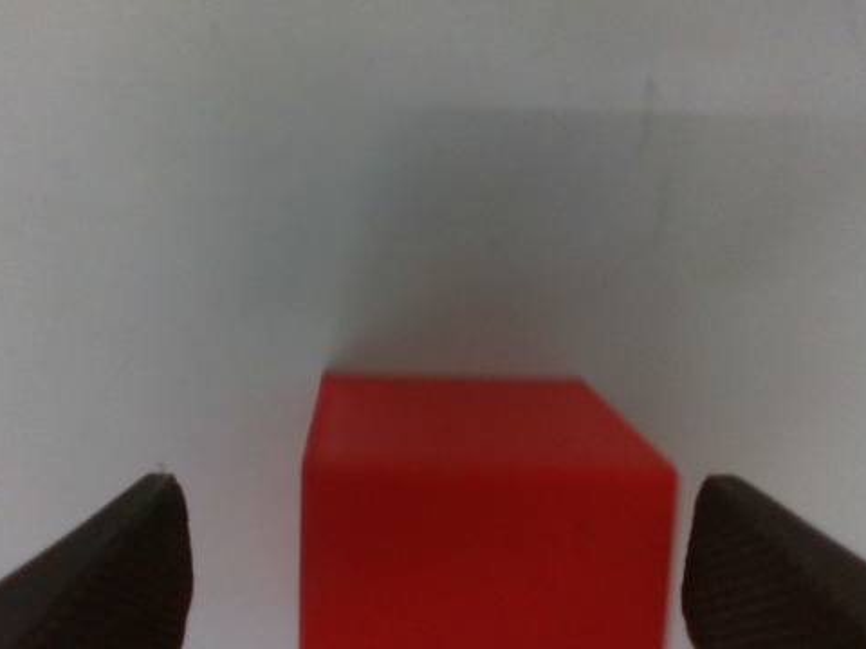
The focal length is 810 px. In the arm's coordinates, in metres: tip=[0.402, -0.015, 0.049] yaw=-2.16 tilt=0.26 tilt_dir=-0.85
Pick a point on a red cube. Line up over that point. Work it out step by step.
Red cube: pixel (484, 505)
Spot straight below the gripper: (431, 548)
Error right in the picture: about 0.006 m
Error up in the picture: about 0.010 m
Picture right, in the arm's axes = (cos(yaw), sin(yaw)) = (cos(-2.16), sin(-2.16)) = (-0.556, -0.831)
Picture up, in the arm's axes = (-sin(yaw), cos(yaw)) = (0.831, -0.556)
Move = error right * picture right + error up * picture up = 0.006 * (-0.556, -0.831) + 0.010 * (0.831, -0.556) = (0.005, -0.011) m
New position = tip + move = (0.402, -0.015) + (0.005, -0.011) = (0.407, -0.026) m
Distance to move = sqrt(0.005^2 + (-0.011)^2) = 0.012 m
Lined up to begin with (within 0.02 m)? 0.012 < 0.02, so yes
